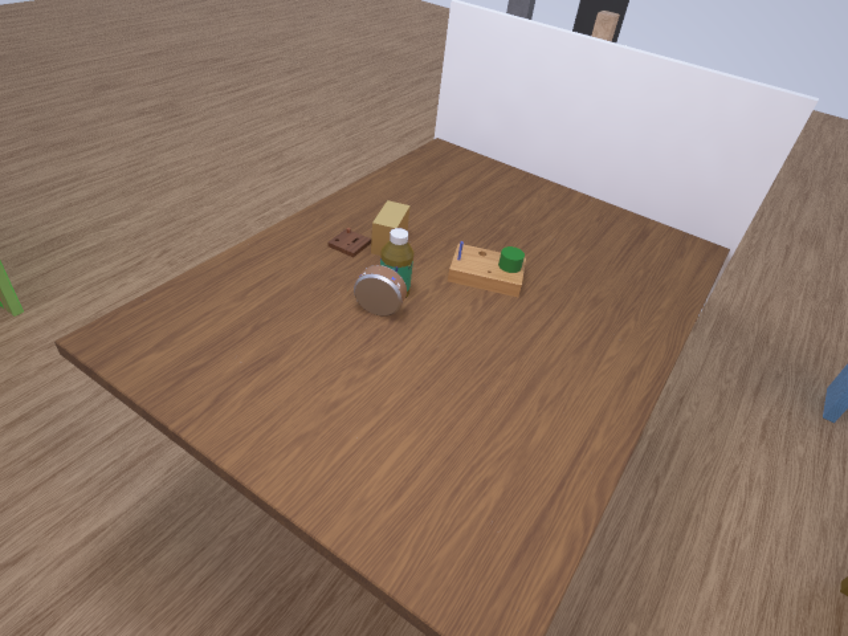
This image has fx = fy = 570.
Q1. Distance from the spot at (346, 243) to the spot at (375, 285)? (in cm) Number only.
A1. 21.5

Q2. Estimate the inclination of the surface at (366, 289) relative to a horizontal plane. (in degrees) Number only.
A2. 90

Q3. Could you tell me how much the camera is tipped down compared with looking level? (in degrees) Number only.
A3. 41

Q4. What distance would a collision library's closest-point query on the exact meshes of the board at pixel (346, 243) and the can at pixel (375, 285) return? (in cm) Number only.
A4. 12.7

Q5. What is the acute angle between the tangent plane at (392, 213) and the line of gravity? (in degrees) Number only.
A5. 90

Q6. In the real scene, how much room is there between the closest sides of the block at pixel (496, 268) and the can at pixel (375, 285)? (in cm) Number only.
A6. 12.4

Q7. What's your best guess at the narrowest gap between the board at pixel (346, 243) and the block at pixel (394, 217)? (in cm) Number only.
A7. 1.0

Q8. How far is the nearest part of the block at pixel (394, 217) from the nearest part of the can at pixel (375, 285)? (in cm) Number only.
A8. 13.8

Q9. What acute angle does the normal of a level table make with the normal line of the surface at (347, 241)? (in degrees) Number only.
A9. 0

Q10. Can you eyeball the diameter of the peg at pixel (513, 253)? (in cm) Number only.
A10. 4.4

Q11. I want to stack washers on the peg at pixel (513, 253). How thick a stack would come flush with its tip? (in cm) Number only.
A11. 3.0

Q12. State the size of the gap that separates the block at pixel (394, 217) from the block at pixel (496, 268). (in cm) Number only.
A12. 11.1

